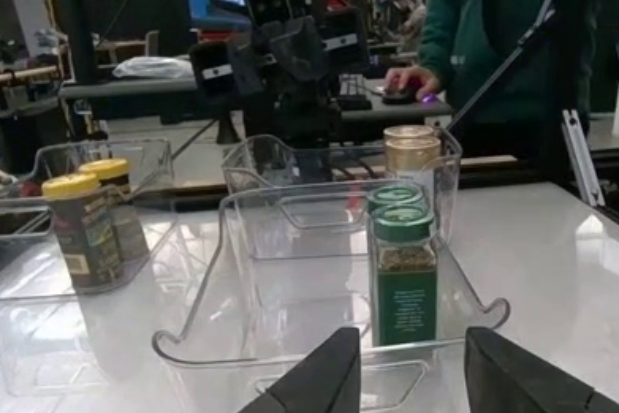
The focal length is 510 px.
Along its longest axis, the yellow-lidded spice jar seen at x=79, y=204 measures 12 cm.
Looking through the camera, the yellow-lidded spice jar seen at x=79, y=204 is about 49 cm away.
